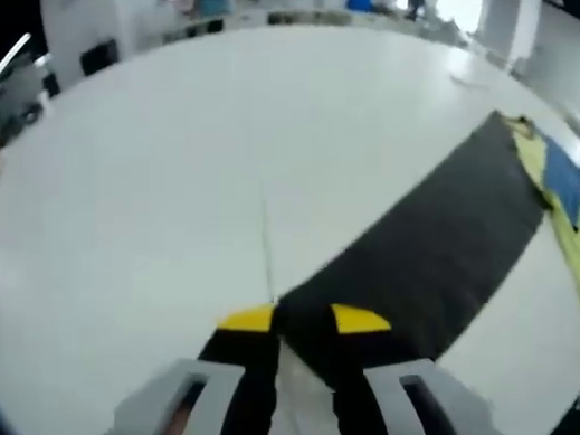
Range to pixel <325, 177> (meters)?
0.190 m
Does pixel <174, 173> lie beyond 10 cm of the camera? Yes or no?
yes
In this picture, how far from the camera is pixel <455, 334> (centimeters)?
10.8 cm
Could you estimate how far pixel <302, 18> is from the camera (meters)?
3.273 m
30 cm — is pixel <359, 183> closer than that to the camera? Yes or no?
yes
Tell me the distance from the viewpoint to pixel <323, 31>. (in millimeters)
608 mm
